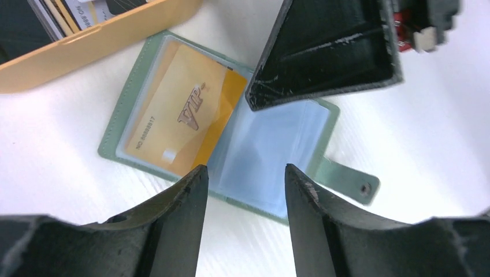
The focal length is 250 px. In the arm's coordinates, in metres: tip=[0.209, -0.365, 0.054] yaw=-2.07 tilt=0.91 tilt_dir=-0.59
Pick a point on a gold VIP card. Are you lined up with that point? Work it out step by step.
Gold VIP card: at (193, 88)
Where the gripper would land if lowered straight down: (240, 165)
Gap right in the picture ≈ -0.034 m
Gap up in the picture ≈ 0.057 m
Picture right, in the arm's axes = (cos(yaw), sin(yaw)) = (cos(-2.07), sin(-2.07)) = (-0.479, -0.878)
Picture up, in the arm's axes = (-sin(yaw), cos(yaw)) = (0.878, -0.479)
Move = gap right × picture right + gap up × picture up = -0.034 × (-0.479, -0.878) + 0.057 × (0.878, -0.479) = (0.066, 0.003) m
Target = tip + move = (0.209, -0.365) + (0.066, 0.003) = (0.275, -0.362) m
Length of the move = √(0.066² + 0.003²) = 0.066 m
Lined up (within 0.02 m)? 0.066 ≥ 0.02, so no
